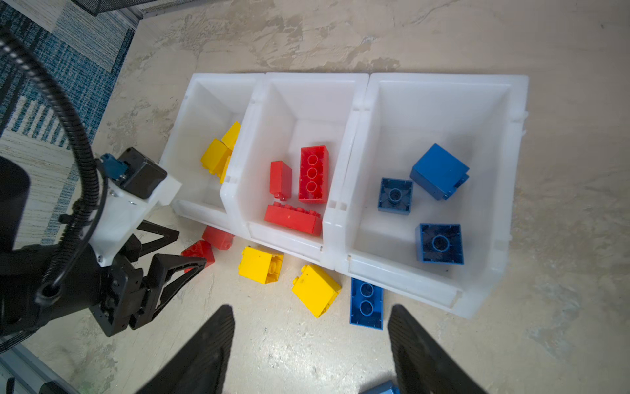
Give me the depth of the yellow brick at (316,289). (in mm)
Answer:
It's roughly 231 millimeters from the lens.
Q: lateral offset of the yellow brick at (316,289) from the end effector's fingertips. (in mm)
Answer:
From here, 4 millimeters to the right.
